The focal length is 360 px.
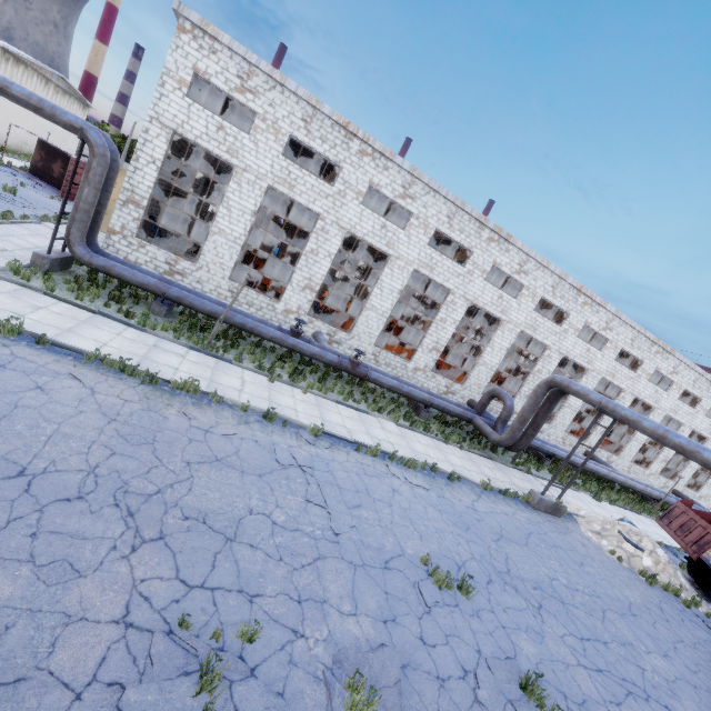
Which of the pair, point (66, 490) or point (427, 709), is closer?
point (427, 709)

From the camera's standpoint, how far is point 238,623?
5031 mm

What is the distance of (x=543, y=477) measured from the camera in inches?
769

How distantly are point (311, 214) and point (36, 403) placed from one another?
106 feet

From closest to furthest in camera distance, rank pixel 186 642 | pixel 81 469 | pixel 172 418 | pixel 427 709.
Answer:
pixel 186 642 → pixel 427 709 → pixel 81 469 → pixel 172 418

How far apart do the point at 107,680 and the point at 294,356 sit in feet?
48.7

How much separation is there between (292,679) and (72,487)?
4420 millimetres

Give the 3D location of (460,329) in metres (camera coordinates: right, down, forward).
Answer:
(12.88, -3.20, 43.62)

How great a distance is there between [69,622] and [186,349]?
9.43 meters

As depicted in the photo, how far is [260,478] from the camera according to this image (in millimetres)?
8148

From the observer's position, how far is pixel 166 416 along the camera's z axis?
857 centimetres

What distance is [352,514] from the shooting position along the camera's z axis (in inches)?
337

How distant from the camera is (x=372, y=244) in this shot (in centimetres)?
1981

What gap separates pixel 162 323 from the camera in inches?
515

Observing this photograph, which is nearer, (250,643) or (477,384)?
(250,643)

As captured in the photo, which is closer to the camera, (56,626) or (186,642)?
(56,626)

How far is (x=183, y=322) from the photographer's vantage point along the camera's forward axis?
14.1 m

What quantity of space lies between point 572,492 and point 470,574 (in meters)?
15.0

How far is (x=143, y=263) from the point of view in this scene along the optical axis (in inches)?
683

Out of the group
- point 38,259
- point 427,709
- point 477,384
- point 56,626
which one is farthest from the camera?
point 477,384

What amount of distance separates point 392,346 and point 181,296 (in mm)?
14801

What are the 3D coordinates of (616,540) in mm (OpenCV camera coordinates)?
(10929, 7760, 14914)

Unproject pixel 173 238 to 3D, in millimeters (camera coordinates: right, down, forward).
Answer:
(-14825, -9566, 29016)
